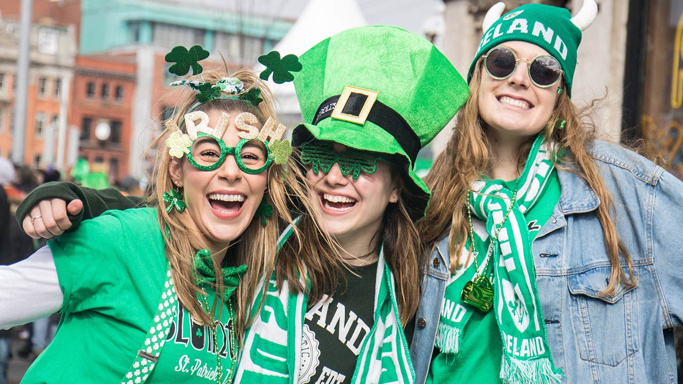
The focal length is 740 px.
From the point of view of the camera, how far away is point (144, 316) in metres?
2.36

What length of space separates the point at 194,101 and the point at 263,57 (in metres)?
0.31

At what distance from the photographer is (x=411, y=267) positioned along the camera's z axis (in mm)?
3018

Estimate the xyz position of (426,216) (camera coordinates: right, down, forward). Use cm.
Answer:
(36, 10, 311)

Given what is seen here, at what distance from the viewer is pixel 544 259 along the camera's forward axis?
2.89 meters

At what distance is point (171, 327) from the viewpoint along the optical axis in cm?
239

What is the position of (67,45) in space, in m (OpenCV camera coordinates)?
(-21.27, -11.41, 57.28)

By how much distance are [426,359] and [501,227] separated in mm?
612

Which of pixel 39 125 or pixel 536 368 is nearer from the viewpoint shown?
pixel 536 368

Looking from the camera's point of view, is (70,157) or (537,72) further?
(70,157)

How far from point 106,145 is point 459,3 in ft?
183

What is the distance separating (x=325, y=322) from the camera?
9.44 feet

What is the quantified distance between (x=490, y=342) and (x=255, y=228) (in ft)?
3.36

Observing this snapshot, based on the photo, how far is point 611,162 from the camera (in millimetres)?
2947

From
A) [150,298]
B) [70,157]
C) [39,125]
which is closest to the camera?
[150,298]

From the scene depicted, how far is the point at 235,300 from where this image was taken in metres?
2.72

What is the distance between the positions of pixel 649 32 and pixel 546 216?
4068mm

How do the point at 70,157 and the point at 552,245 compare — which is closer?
the point at 552,245

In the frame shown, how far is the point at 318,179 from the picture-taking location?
2.93 metres

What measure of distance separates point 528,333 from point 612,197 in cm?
63

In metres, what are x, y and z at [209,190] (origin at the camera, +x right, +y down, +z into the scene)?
(-0.46, -0.01, 2.59)

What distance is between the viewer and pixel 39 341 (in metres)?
8.66

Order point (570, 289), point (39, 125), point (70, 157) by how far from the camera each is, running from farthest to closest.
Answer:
point (39, 125) > point (70, 157) > point (570, 289)
